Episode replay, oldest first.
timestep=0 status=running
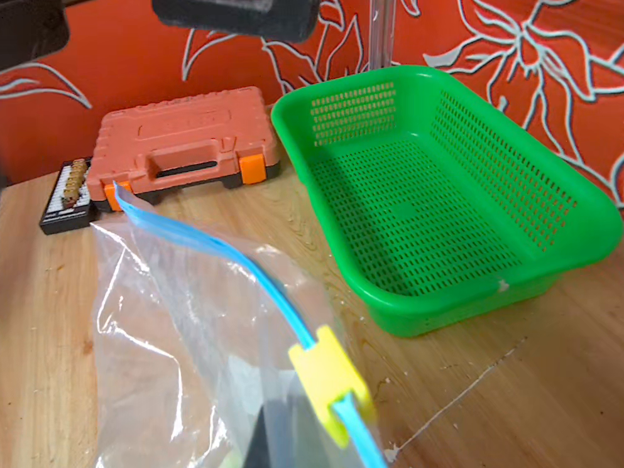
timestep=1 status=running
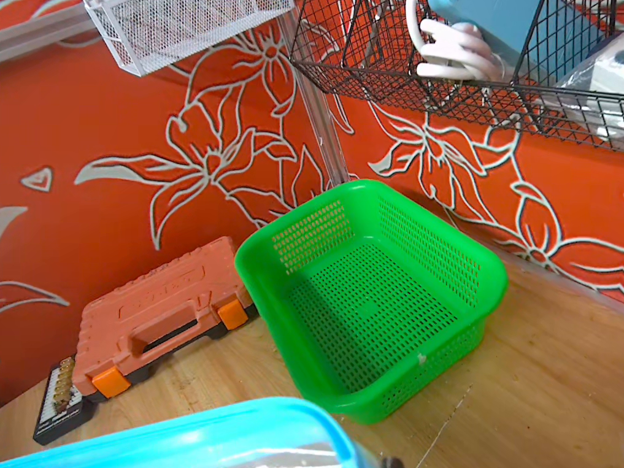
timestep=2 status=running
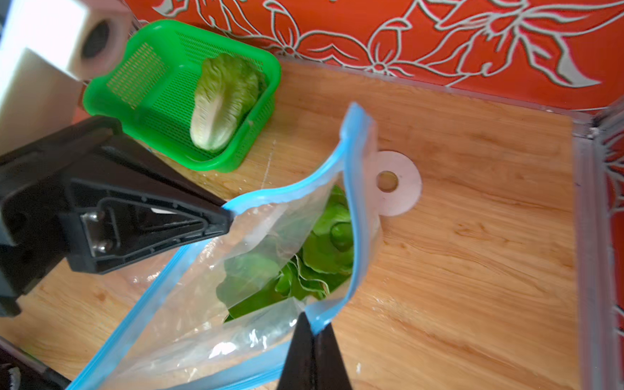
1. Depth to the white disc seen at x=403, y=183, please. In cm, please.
Its depth is about 44.7cm.
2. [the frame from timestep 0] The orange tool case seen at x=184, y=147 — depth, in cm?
59.5cm or so.
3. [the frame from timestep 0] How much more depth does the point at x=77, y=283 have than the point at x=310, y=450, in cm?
Roughly 42.7cm farther from the camera.
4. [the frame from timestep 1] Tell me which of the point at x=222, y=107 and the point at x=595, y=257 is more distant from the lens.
The point at x=222, y=107 is farther.
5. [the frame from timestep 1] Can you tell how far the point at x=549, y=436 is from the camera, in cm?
Close to 37.8cm.
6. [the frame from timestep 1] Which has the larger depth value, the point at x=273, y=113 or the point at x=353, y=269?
The point at x=273, y=113.
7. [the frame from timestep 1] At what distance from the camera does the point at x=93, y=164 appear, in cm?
Roughly 75.7cm from the viewpoint.
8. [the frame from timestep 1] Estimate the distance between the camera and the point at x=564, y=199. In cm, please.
Maybe 48.7cm.
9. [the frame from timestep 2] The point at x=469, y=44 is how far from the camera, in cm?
45.6cm, roughly.
